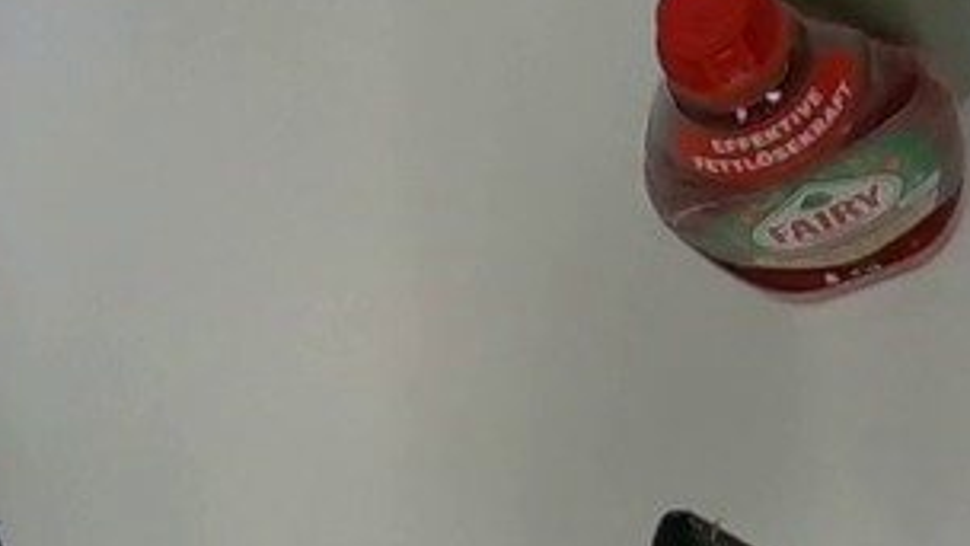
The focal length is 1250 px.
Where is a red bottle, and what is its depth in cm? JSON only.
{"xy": [802, 135], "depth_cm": 31.6}
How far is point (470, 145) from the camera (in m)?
0.547
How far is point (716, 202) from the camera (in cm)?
35.1
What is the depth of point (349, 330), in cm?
56.6
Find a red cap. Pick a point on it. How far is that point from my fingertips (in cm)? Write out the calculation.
Where the fingertips would meet: at (325, 517), depth ≈ 14.9 cm
Red cap: at (722, 30), depth ≈ 28.4 cm
Forward = object depth - fingertip depth = 28.4 - 14.9 = 13.5 cm
Right of the fingertips ≈ 8.9 cm
Down from the fingertips ≈ -9.6 cm
Total distance = √(forward² + right² + down²) = √(13.5² + 8.9² + (-9.6)²) = 18.8 cm
